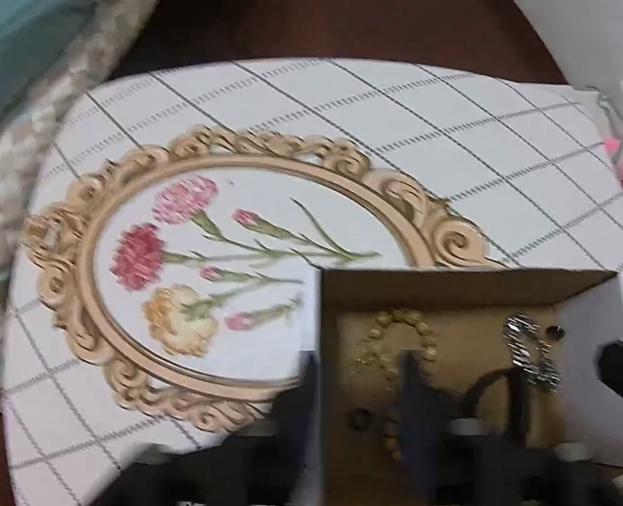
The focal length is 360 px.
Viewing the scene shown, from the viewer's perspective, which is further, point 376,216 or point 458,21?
point 458,21

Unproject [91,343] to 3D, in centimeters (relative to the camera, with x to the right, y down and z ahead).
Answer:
(-15.5, 5.9, 20.6)

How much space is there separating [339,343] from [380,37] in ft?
3.51

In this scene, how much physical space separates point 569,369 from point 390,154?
204 mm

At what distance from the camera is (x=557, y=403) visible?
0.18 metres

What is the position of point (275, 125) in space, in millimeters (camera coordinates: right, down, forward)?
(-30, -99, 263)

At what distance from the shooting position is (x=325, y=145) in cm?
25.6

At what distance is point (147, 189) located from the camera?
0.806 ft

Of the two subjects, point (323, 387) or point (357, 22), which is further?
point (357, 22)

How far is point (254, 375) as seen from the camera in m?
0.20

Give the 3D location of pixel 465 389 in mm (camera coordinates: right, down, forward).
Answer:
(93, 84, 191)

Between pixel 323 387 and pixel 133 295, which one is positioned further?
pixel 133 295

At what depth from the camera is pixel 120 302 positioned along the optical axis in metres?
0.22

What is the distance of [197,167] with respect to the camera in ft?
0.82

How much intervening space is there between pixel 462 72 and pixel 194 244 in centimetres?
28.6

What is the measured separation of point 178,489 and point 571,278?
20.4cm

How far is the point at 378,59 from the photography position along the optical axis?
913 mm

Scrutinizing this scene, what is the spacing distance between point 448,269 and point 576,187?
207mm

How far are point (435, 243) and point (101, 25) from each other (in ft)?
1.66

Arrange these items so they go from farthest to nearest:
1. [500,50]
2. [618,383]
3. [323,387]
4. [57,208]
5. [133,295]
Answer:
[500,50] > [57,208] > [133,295] > [323,387] > [618,383]

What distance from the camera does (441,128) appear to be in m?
0.26

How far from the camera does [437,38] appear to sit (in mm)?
966

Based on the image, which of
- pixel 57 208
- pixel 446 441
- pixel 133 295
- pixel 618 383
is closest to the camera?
pixel 446 441
